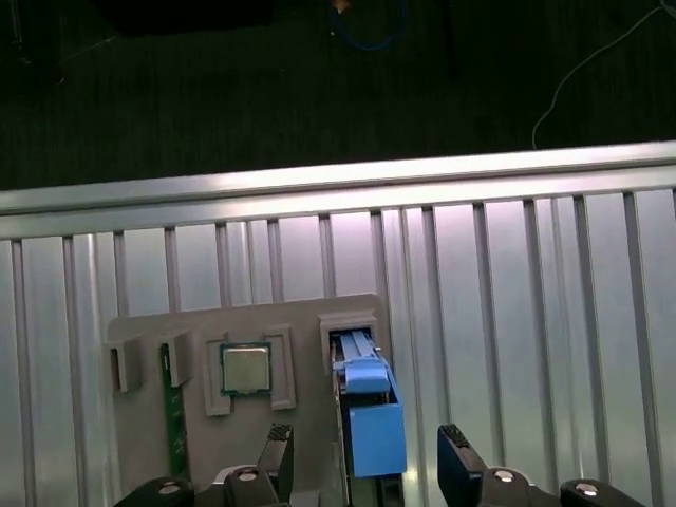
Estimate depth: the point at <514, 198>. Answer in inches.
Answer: about 12.7 in
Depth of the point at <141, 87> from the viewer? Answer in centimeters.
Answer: about 115.0 cm
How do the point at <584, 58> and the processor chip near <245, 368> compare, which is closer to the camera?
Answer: the processor chip near <245, 368>
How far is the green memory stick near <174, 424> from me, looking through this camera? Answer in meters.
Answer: about 0.289 m
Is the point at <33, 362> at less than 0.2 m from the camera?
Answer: no
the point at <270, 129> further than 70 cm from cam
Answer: yes
